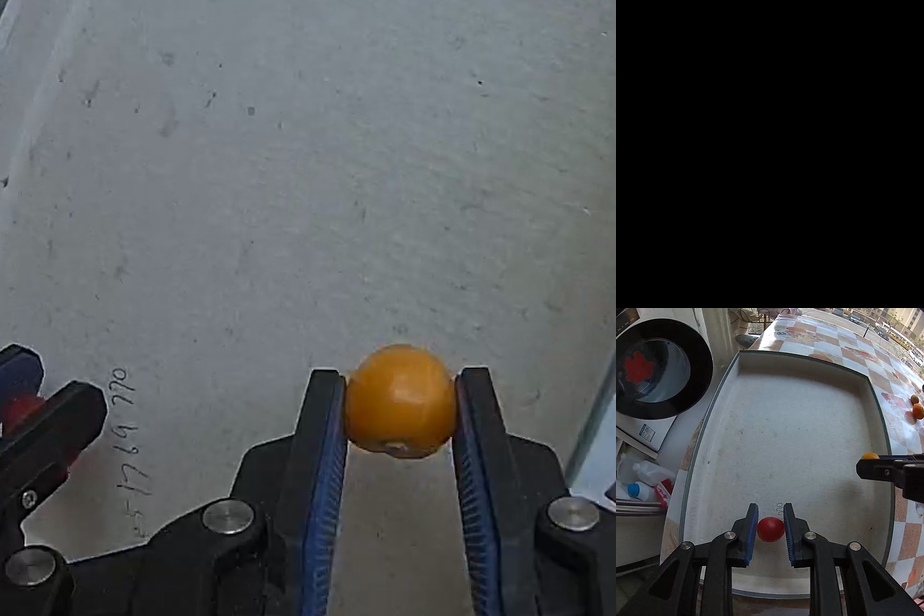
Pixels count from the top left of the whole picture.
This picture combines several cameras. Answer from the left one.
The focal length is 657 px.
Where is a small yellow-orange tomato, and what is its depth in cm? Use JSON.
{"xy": [399, 402], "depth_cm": 10.7}
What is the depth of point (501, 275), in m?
0.153
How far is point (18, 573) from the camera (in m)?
0.063
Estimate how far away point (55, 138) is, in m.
0.202
